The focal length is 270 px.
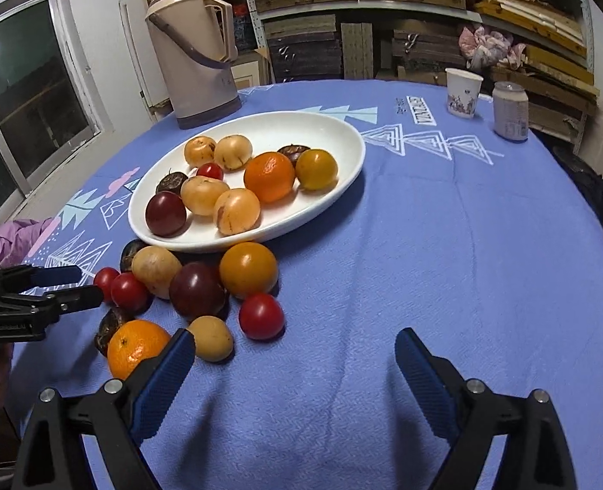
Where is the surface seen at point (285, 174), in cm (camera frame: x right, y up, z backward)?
(-1.3, 5.9, -21.5)

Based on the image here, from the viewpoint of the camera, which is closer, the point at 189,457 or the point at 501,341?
the point at 189,457

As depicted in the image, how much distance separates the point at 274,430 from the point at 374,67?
155.0 centimetres

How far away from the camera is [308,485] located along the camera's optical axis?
0.090 m

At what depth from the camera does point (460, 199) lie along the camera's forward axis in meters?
0.218

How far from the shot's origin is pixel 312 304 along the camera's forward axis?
16.8 centimetres

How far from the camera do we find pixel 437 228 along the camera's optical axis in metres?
0.197

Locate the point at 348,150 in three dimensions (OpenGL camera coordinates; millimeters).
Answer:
(48, 98, -258)

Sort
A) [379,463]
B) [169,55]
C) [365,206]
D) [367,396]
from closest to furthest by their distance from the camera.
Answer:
[379,463], [367,396], [365,206], [169,55]

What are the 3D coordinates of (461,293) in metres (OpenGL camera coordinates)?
(0.109, -0.031, -0.153)

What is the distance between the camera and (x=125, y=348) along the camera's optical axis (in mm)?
116

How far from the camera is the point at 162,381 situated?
78 mm

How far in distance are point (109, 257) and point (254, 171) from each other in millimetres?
189

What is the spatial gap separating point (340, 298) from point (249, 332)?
0.062 m

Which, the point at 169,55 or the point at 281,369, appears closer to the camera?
the point at 281,369

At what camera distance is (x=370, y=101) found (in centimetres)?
44.5

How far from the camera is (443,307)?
0.149 m

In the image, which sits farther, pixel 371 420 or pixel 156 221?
pixel 156 221

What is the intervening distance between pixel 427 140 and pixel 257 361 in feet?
1.093

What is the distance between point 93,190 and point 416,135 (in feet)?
1.841

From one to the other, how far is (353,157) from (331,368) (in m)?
0.189

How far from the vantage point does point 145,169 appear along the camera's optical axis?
391 mm

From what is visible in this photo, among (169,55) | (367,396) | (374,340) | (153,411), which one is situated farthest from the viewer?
(169,55)
